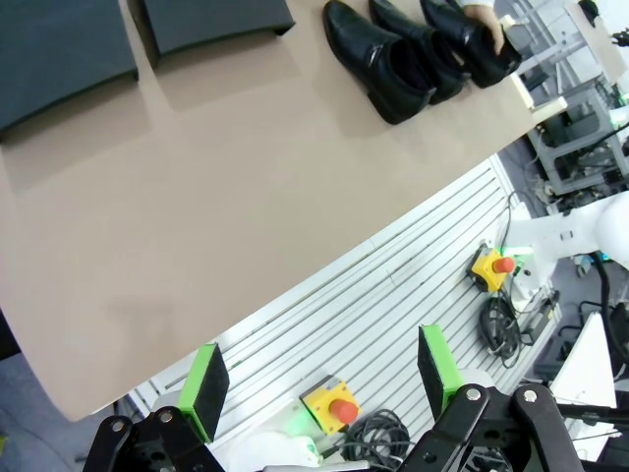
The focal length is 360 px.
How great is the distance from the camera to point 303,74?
1.783ft

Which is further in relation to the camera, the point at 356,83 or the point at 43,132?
the point at 356,83

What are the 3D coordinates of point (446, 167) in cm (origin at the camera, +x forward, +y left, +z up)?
(64.2, -24.9, 14.1)

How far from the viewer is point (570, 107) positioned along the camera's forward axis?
6.582 feet

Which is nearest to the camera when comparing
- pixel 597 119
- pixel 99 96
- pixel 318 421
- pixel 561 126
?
pixel 99 96

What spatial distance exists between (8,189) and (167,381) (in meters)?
0.382

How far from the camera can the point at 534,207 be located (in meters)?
2.259

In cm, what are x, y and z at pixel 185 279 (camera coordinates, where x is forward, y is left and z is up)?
(43.0, 16.4, -4.8)

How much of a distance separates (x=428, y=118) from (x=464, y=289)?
40.8 centimetres

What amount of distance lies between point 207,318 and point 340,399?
0.898 ft

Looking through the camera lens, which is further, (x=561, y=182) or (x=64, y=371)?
(x=561, y=182)

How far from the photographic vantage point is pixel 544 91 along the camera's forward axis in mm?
2389

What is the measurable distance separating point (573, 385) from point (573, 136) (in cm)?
200.9

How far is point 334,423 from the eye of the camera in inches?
21.94

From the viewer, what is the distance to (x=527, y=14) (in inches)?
107.71

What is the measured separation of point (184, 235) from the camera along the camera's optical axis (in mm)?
437

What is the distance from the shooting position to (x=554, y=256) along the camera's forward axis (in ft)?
2.439

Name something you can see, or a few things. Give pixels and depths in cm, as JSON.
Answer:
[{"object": "stand", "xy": [217, 20], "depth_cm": 42.0}]
